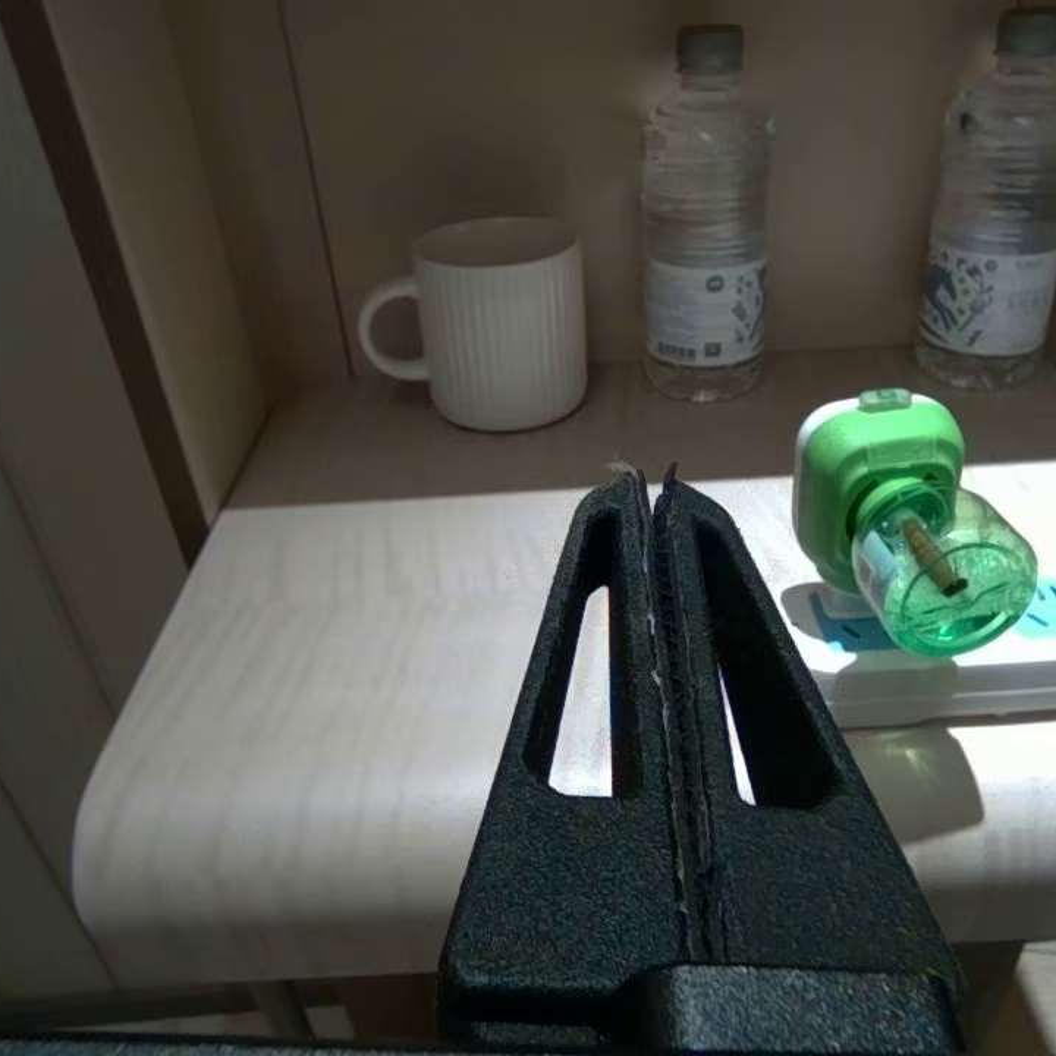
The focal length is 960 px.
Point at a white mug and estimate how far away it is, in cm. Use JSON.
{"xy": [496, 283], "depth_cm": 48.2}
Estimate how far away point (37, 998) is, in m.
1.166
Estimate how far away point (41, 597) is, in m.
0.771
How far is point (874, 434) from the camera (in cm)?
29.3
